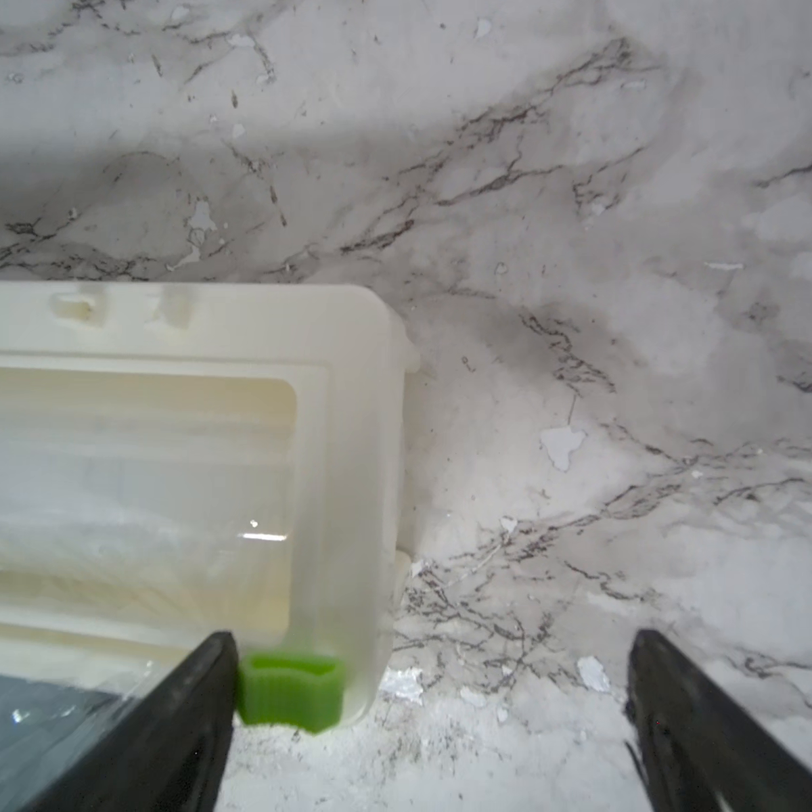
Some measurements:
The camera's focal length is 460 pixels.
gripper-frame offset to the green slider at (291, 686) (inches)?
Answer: You'd move 1 in left, 0 in down and 0 in back.
